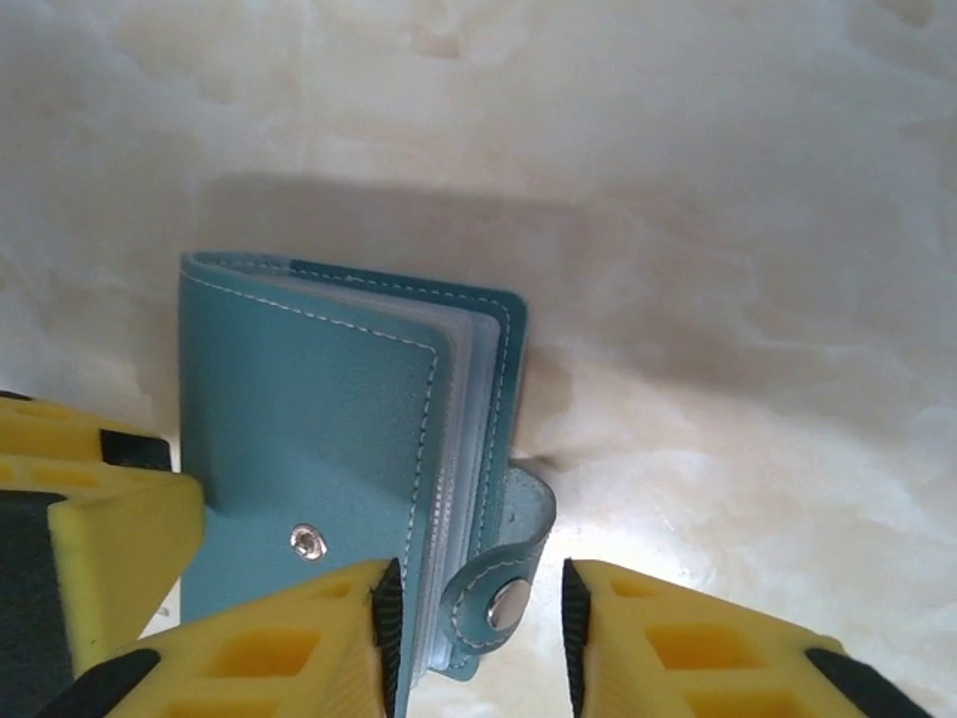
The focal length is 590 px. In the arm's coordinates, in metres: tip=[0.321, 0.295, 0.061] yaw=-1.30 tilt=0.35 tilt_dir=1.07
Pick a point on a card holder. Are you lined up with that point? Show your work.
Card holder: at (350, 395)
Going straight down, the gripper lands at: (493, 562)
Gap right in the image ≈ -0.029 m
Gap up in the image ≈ 0.026 m
Image right, in the arm's axes = (cos(yaw), sin(yaw)) = (cos(-1.30), sin(-1.30)) = (0.267, -0.964)
Image up, in the arm's axes = (-sin(yaw), cos(yaw)) = (0.964, 0.267)
Move = gap right * image right + gap up * image up = -0.029 * (0.267, -0.964) + 0.026 * (0.964, 0.267) = (0.017, 0.035) m
Goal = tip + move = (0.321, 0.295) + (0.017, 0.035) = (0.338, 0.330) m
Distance to move = sqrt(0.017^2 + 0.035^2) = 0.039 m
Lined up (within 0.02 m)? 0.039 >= 0.02, so no
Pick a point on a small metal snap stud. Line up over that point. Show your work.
Small metal snap stud: at (307, 542)
Going straight down, the gripper lands at: (493, 562)
Gap right in the image ≈ -0.042 m
Gap up in the image ≈ -0.007 m, after correcting for the viewing angle (in raw pixels, the point is above the landing spot)
Image right, in the arm's axes = (cos(yaw), sin(yaw)) = (cos(-1.30), sin(-1.30)) = (0.267, -0.964)
Image up, in the arm's axes = (-sin(yaw), cos(yaw)) = (0.964, 0.267)
Move = gap right * image right + gap up * image up = -0.042 * (0.267, -0.964) + (-0.007) * (0.964, 0.267) = (-0.018, 0.039) m
Goal = tip + move = (0.321, 0.295) + (-0.018, 0.039) = (0.303, 0.334) m
Distance to move = sqrt((-0.018)^2 + 0.039^2) = 0.043 m
Lined up before the move (within 0.02 m)? 0.043 >= 0.02, so no
